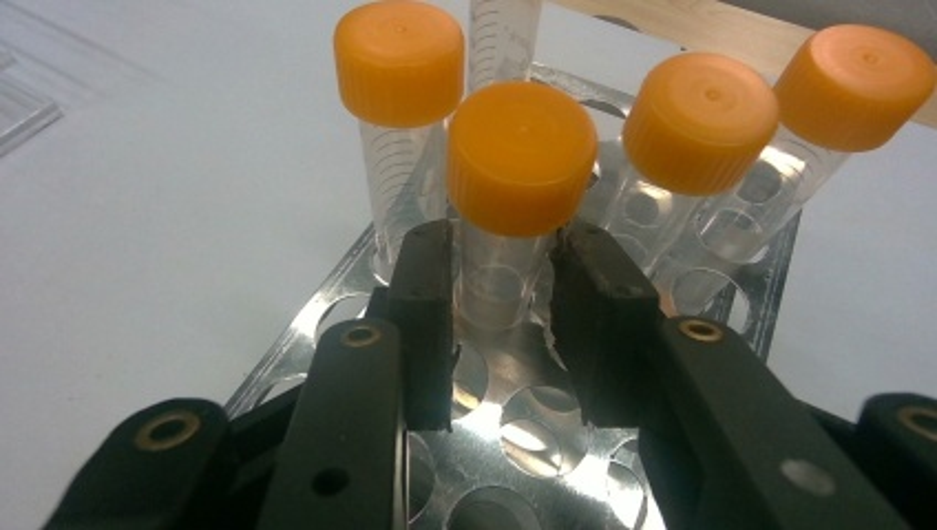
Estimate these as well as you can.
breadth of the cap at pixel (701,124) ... 1.9 centimetres
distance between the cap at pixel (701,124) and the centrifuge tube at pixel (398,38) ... 4.6 centimetres
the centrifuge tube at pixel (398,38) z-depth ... 7.2 centimetres
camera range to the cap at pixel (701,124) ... 6.8 centimetres
